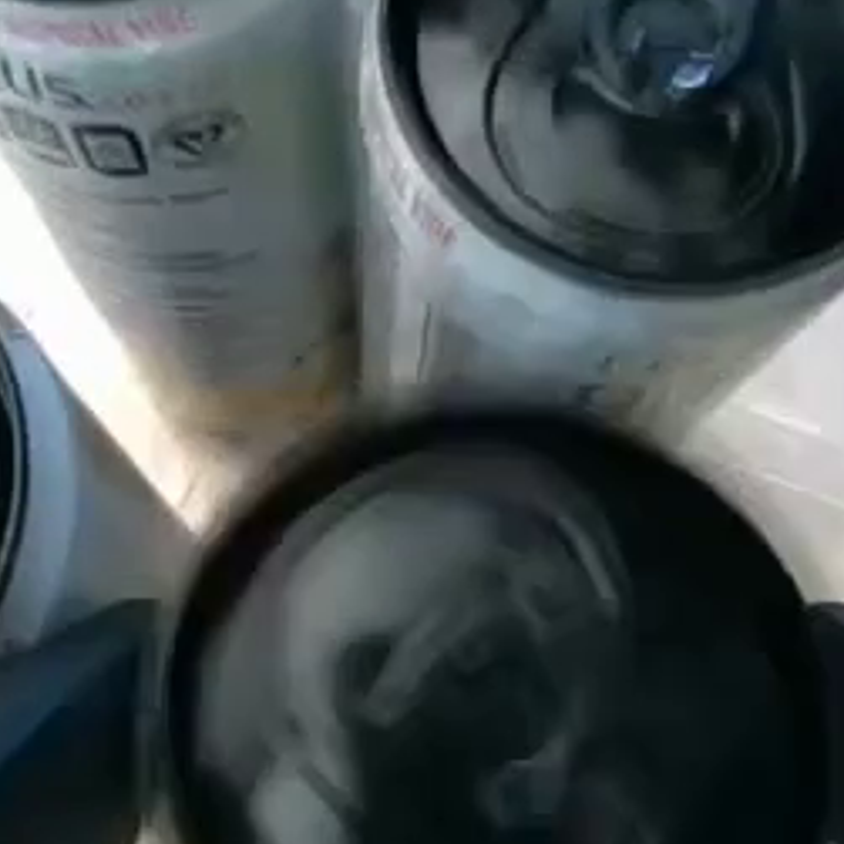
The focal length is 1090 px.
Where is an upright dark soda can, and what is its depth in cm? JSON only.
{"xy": [489, 731], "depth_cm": 9.7}
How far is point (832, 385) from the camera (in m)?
0.257
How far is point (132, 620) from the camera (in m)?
0.099
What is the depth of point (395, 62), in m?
0.112
